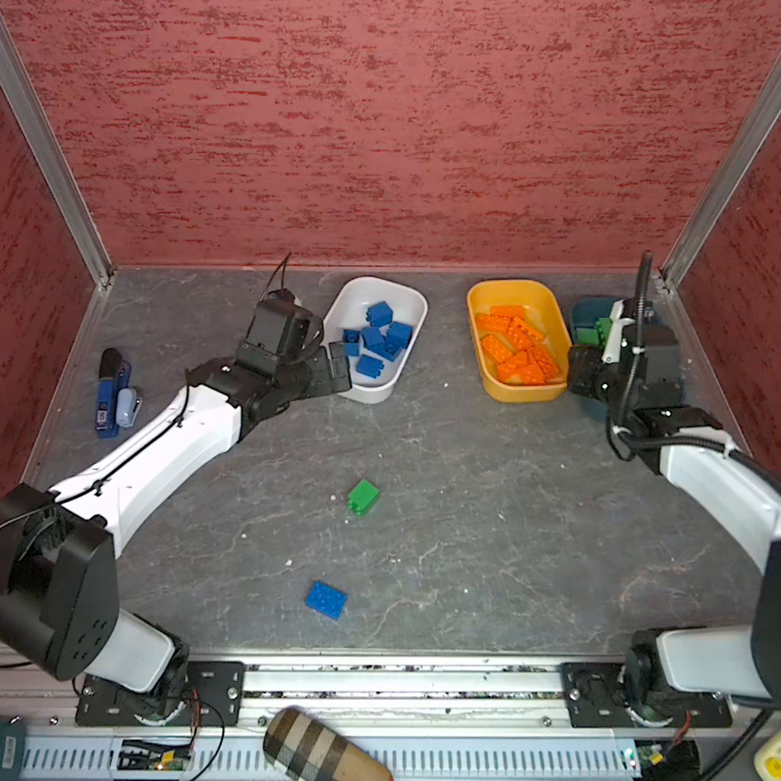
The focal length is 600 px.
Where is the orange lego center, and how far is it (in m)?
(492, 343), 1.099 m
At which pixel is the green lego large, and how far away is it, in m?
(362, 494), 0.898 m
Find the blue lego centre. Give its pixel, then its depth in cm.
(398, 335), 109.6 cm
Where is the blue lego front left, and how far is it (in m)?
(325, 598), 0.811 m
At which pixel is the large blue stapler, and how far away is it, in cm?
(115, 373), 104.8 cm
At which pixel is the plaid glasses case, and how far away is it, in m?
(295, 742), 0.693 m
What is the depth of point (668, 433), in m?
0.623
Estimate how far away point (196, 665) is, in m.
0.769
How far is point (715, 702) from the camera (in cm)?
74.8
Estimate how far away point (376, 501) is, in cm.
91.2
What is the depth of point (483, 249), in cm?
123.2
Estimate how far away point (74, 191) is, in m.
1.116
